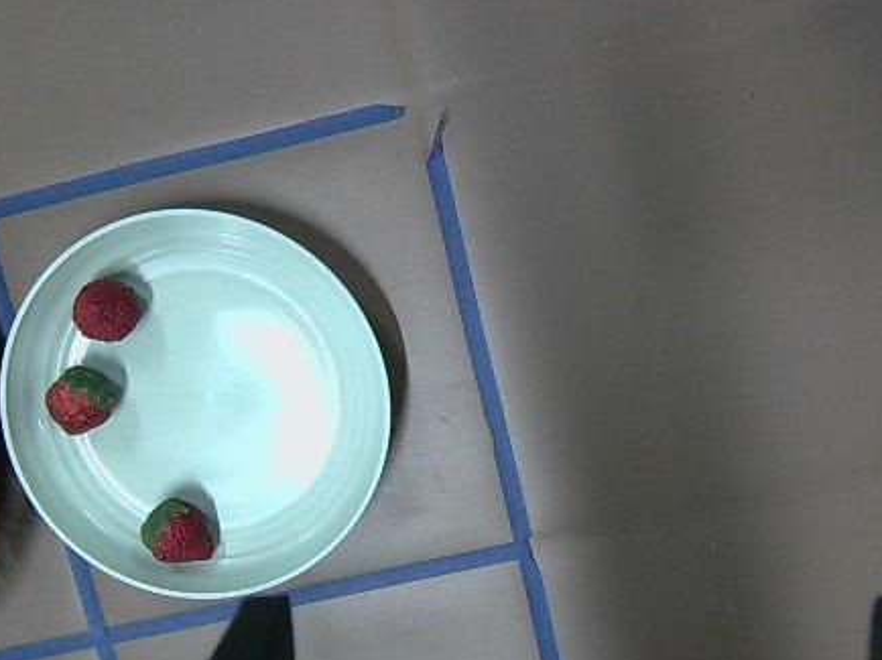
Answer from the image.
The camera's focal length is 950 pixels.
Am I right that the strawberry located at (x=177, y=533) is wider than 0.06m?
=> no
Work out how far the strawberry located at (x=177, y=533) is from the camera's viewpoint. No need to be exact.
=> 0.47m, roughly.
